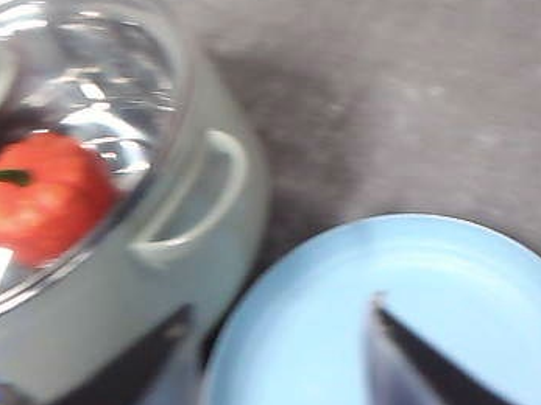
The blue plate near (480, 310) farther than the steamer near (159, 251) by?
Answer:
5.2 cm
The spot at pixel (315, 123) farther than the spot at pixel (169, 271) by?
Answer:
13.9 cm
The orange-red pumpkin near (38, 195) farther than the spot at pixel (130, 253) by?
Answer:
6.7 cm
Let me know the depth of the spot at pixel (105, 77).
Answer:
46.0 cm
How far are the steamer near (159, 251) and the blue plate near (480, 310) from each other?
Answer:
17.3 cm
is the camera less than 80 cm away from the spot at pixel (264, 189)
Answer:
yes
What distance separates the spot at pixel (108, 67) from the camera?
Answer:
45.3 cm
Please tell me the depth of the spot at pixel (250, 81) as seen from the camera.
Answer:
53.0 cm
